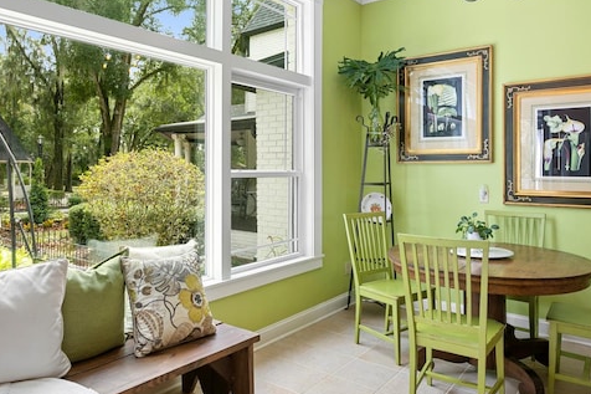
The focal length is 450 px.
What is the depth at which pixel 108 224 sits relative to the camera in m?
2.59

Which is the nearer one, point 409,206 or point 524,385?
point 524,385

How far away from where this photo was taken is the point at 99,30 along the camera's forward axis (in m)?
2.33

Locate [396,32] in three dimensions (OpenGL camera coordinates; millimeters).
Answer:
(946, 1537, -4185)

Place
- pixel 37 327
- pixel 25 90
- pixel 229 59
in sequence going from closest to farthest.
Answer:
1. pixel 37 327
2. pixel 25 90
3. pixel 229 59

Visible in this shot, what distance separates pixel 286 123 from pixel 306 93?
33 centimetres

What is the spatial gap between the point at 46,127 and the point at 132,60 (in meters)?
0.64

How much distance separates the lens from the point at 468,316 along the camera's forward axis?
7.50ft

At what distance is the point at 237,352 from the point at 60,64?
5.70 ft

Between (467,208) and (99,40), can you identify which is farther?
(467,208)

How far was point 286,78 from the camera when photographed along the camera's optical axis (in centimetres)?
356

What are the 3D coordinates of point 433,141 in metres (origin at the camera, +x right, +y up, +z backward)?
(1.23, 0.50, -4.03)

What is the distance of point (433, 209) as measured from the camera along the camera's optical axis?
4.08m

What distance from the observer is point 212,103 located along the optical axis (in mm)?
3062

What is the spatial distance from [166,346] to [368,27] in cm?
349

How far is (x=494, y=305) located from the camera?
277 cm

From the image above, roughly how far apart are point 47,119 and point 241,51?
146 cm

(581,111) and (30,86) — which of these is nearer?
(30,86)

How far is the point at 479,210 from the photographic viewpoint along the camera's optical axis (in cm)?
386

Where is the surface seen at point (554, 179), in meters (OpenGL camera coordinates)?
(1.98, 0.14, -3.51)

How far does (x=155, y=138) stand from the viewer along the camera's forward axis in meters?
2.77

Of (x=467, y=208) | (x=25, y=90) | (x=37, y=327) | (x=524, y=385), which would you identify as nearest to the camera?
(x=37, y=327)

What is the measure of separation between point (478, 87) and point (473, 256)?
66.4 inches
